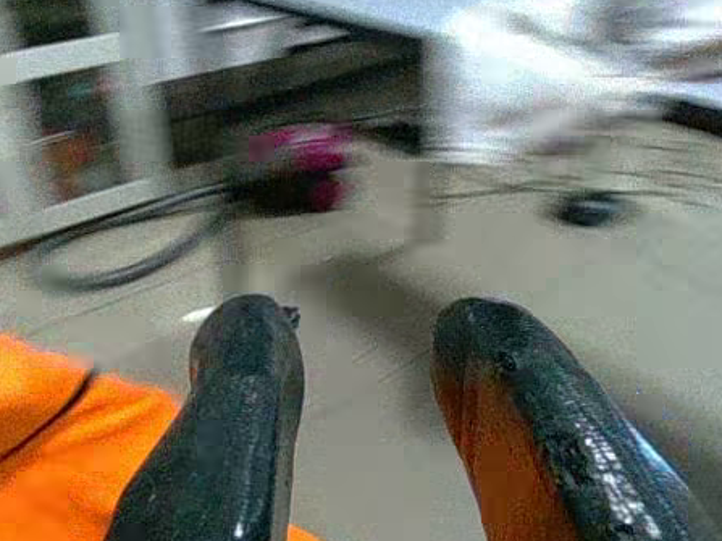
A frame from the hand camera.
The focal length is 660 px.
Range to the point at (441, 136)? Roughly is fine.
0.59 metres.

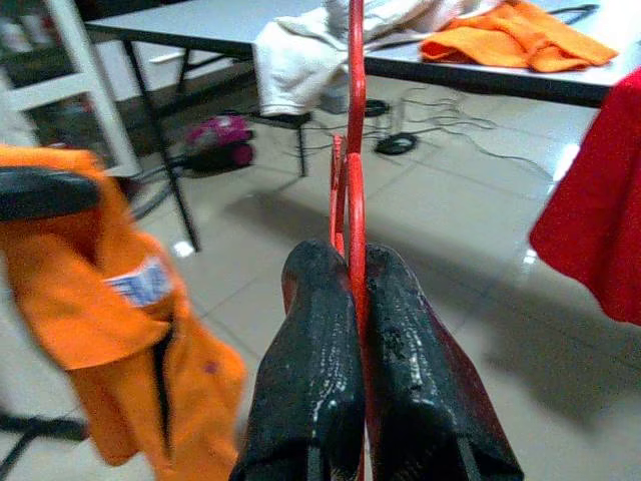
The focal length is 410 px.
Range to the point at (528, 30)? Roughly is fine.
0.44 metres.

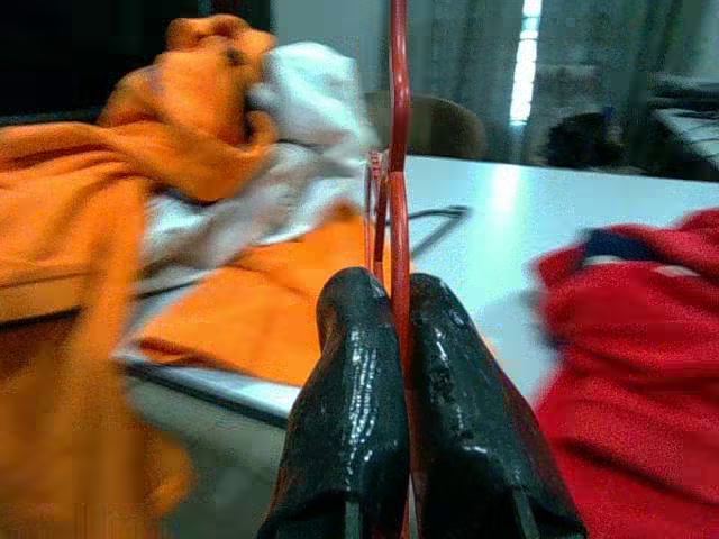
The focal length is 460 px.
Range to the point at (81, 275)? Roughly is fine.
0.28 metres.

